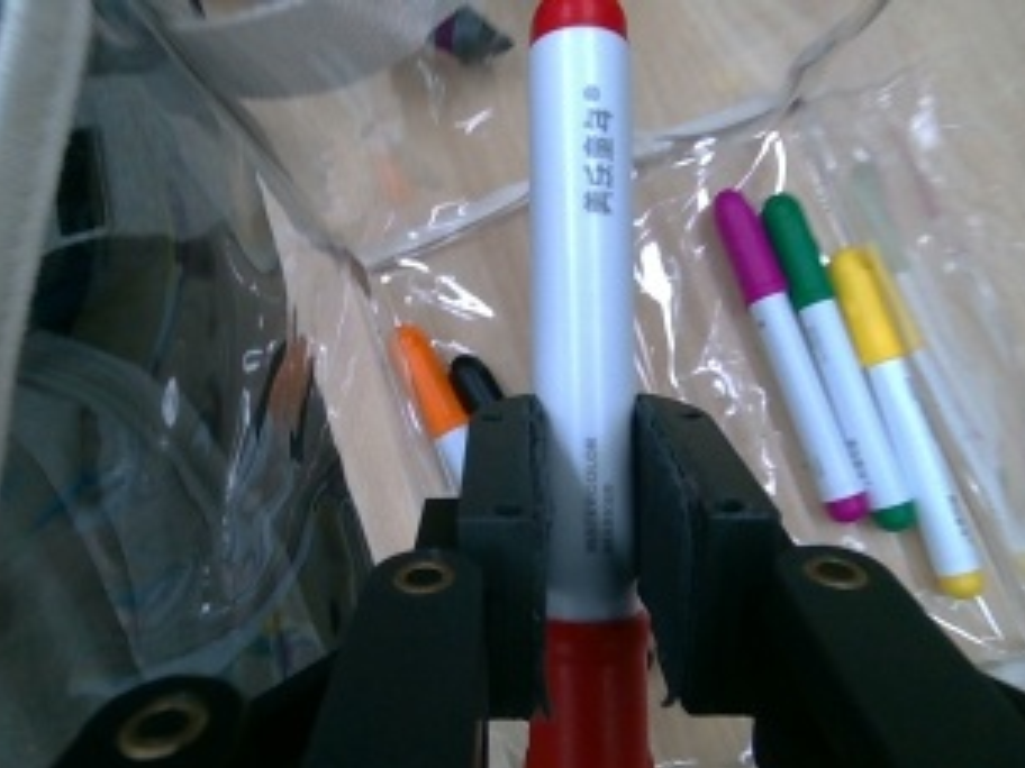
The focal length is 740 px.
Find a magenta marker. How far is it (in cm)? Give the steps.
Pixel: (740, 227)
Opposite edges: (728, 194), (852, 521)
Span in pixels = √((852 - 728)² + (521 - 194)²) = 350 px
Real span ≈ 13.2 cm
Depth = focal length · real span / span in pixels = 740 · 13.2 / 350 = 27.9 cm
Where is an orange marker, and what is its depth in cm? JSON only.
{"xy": [446, 416], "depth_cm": 27.7}
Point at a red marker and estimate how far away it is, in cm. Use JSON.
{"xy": [588, 756], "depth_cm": 10.6}
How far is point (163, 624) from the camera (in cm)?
29.6
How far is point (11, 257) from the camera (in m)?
0.096
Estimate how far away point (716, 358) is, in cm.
28.9
